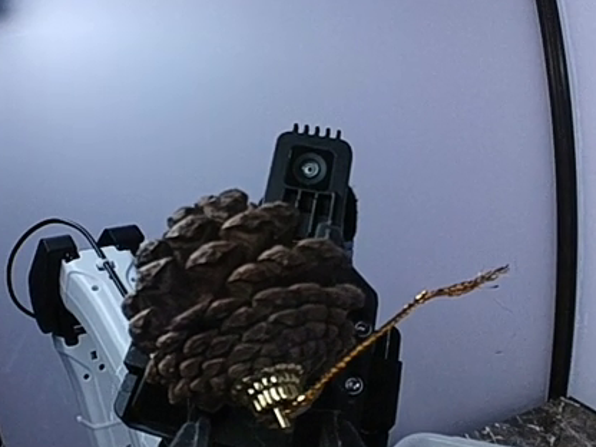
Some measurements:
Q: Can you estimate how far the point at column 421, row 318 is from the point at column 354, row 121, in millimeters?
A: 334 mm.
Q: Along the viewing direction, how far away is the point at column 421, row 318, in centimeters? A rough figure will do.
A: 77 cm.
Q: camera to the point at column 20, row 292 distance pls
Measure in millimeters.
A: 610 mm.
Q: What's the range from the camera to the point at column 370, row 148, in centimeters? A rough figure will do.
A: 72 cm.
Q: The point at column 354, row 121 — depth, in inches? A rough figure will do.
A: 28 in.
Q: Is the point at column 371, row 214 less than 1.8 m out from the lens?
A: Yes.
